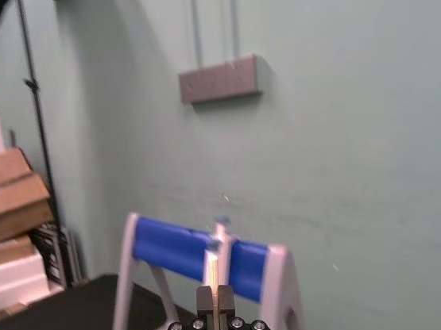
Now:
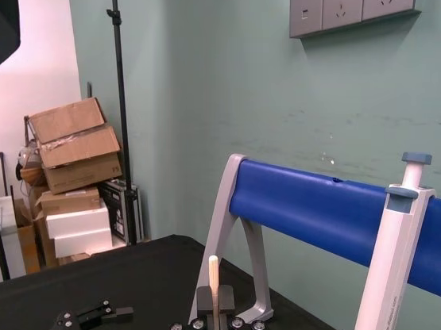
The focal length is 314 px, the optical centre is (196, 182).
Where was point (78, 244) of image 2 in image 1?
[11, 296]
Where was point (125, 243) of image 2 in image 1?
[62, 287]
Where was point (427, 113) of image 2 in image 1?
[278, 160]
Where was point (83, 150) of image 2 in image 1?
[10, 200]
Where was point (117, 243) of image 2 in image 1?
[53, 287]
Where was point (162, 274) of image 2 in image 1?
[93, 311]
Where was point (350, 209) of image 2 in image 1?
[199, 250]
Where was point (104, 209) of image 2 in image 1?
[37, 255]
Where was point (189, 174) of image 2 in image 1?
[117, 215]
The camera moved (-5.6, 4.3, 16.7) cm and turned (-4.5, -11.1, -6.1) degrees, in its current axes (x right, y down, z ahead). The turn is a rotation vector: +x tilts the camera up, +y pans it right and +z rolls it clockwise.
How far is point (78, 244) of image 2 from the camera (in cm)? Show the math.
Same point in image 1: (11, 296)
Lens distortion: small
Corrected for the turn = (11, 296) rotated by (4.5, 11.1, 6.1) degrees = (80, 245)
Disparity in x = 80 - 78 = 2 px, too small to triangulate
Depth: about 164.8 cm
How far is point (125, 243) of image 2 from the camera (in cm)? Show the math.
Same point in image 1: (62, 287)
Lens distortion: small
Corrected for the turn = (62, 287) rotated by (4.5, 11.1, 6.1) degrees = (123, 244)
Disparity in x = 123 - 125 = -2 px, too small to triangulate
Depth: about 171.4 cm
